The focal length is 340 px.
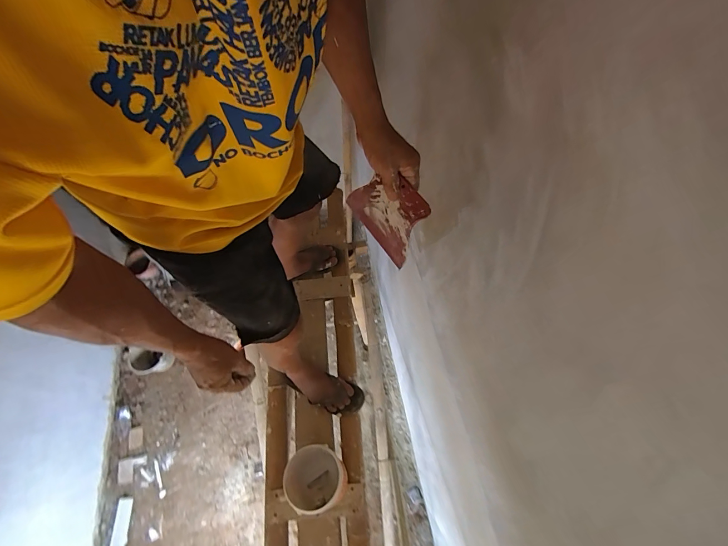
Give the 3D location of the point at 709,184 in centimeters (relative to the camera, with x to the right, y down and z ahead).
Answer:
(27.0, -6.9, 26.5)

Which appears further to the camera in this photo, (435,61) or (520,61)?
(435,61)

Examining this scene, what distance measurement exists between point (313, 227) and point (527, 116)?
958 mm

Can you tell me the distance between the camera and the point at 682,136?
280mm

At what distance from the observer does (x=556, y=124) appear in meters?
0.429

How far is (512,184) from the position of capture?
1.806 feet

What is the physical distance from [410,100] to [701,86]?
842 millimetres

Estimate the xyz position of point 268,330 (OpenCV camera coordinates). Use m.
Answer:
(-0.184, 0.111, 0.656)

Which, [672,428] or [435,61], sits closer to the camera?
[672,428]

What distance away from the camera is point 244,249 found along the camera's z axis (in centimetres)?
55.3

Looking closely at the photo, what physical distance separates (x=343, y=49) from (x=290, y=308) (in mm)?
454

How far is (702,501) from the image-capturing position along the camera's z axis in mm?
320

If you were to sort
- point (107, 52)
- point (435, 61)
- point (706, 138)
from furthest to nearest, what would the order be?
point (435, 61)
point (706, 138)
point (107, 52)

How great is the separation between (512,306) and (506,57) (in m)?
0.405

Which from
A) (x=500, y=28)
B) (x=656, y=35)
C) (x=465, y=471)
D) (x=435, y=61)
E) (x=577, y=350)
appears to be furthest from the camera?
(x=465, y=471)

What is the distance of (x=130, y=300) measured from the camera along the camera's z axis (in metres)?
0.393

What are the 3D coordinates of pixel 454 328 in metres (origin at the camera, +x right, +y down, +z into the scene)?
(0.269, 0.165, 1.012)

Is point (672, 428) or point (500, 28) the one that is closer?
point (672, 428)

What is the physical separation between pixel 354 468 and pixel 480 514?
42.6 cm

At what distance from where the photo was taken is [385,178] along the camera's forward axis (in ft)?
1.746

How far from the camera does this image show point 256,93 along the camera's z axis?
0.292m

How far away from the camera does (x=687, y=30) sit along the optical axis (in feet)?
0.869

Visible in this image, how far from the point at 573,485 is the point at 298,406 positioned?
796 millimetres
